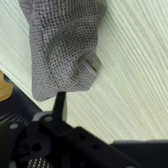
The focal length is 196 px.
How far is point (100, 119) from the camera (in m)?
0.417
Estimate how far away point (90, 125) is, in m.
0.432
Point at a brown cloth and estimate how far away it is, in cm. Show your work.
Position in the image: (64, 41)
Edges: (29, 42), (97, 32)
Size in the image = √((97 - 29)² + (42 - 32)²) = 69 px
Physical size ≈ 8.8 cm
Distance from the camera = focal length × physical size / size in the image = 196 × 8.8 / 69 = 25.0 cm
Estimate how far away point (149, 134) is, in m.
0.425
